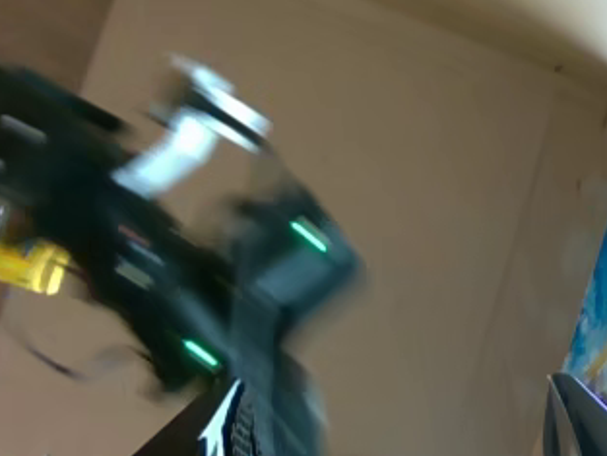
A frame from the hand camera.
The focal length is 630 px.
between the spot at pixel 518,14 and the spot at pixel 55,455 which is further from camera
spot at pixel 55,455
Give the depth of the spot at pixel 386,33 relative to the camera. (in mm)
866
How far away from the viewer does the spot at pixel 439,404 sit, in mm?
948
From this vantage point, how far off is the spot at pixel 326,363, in mm?
928
Give me the range from the camera to the spot at pixel 507,130. (in mm)
894
please estimate depth for the spot at pixel 578,274
(in mm)
925
